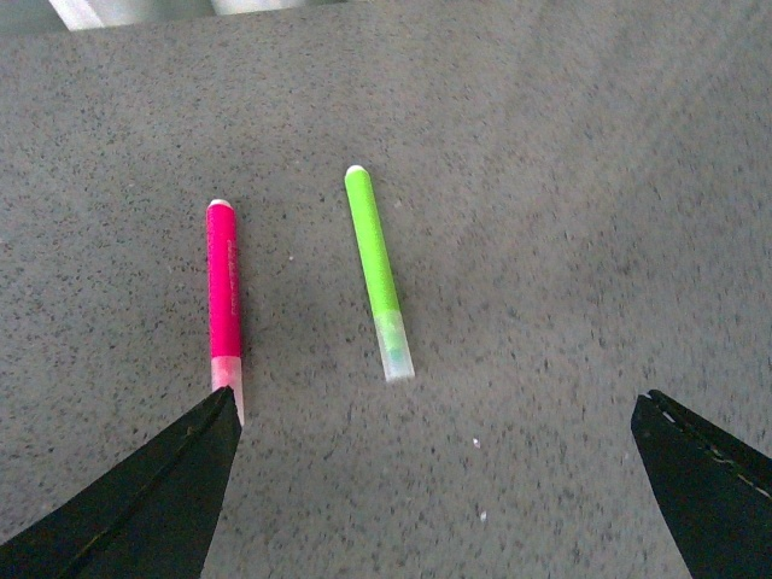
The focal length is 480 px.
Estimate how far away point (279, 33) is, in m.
0.35
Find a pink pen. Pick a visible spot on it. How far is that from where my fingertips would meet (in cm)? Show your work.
Where the fingertips would meet: at (424, 403), depth ~ 10.0 cm
Pink pen: at (223, 290), depth ~ 25.9 cm
Ahead = object depth - fingertip depth = 25.9 - 10.0 = 15.9 cm
Right of the fingertips ~ -9.6 cm
Down from the fingertips ~ -2.5 cm
Total distance = sqrt(ahead**2 + right**2 + down**2) = sqrt(15.9**2 + (-9.6)**2 + (-2.5)**2) = 18.7 cm
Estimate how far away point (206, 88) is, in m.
0.33
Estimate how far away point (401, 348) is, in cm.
25.0
